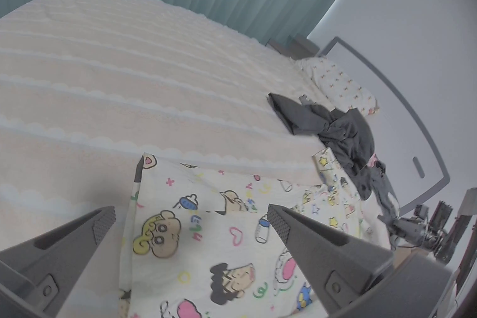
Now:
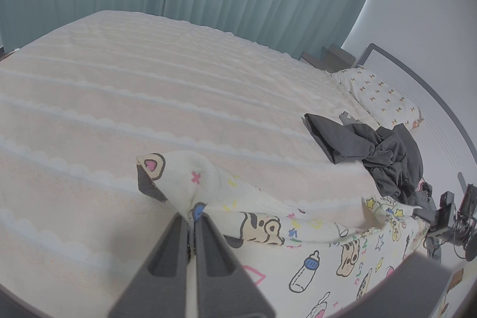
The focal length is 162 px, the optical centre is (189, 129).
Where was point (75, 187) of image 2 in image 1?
[77, 152]
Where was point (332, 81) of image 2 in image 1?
[295, 68]
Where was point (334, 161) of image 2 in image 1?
[293, 133]
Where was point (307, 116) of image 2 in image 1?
[270, 95]
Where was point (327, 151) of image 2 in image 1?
[287, 124]
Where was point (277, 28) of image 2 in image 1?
[247, 14]
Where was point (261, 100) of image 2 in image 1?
[232, 79]
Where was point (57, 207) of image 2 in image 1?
[62, 172]
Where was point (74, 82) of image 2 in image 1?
[58, 57]
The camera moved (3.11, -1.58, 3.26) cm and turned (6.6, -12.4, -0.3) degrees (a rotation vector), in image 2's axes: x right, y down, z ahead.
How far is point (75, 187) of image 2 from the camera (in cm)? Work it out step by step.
In image 1: (77, 152)
Lens distortion: too large to triangulate
Depth: about 14.0 cm
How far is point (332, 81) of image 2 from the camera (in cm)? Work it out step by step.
In image 1: (295, 68)
Lens distortion: too large to triangulate
Depth: about 81.9 cm
